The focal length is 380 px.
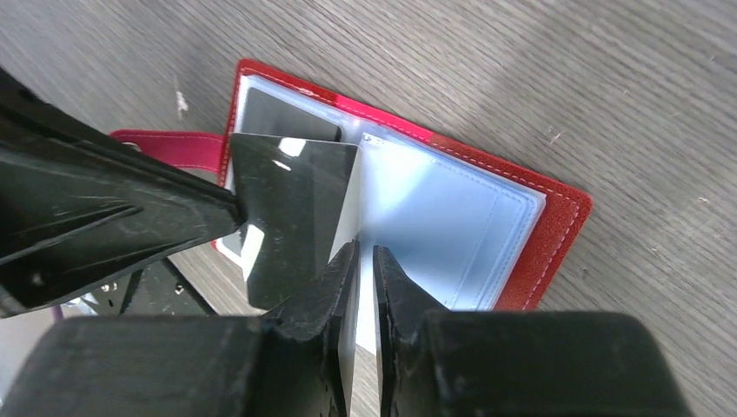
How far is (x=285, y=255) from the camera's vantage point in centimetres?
16.3

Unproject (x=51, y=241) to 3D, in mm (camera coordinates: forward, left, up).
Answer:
(130, 111, -11)

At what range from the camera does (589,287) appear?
12.8 cm

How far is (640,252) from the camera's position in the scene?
11.8 centimetres

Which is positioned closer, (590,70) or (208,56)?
(590,70)

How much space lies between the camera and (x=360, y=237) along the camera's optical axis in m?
0.155

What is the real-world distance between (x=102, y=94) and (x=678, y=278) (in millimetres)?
307

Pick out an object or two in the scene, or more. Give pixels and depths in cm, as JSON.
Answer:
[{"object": "card holder", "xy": [556, 217], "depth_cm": 12.5}]

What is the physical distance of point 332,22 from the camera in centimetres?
15.0

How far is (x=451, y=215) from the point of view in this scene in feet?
0.448

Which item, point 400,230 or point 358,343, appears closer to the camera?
point 400,230

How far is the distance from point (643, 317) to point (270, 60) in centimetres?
17.6

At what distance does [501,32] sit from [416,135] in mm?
44

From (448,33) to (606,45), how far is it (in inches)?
1.92

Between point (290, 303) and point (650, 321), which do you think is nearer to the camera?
point (290, 303)

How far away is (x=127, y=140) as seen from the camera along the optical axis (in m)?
0.174

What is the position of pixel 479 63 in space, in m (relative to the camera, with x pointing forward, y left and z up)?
(0.128, -0.037, 0.050)

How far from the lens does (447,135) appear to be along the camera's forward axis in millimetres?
139
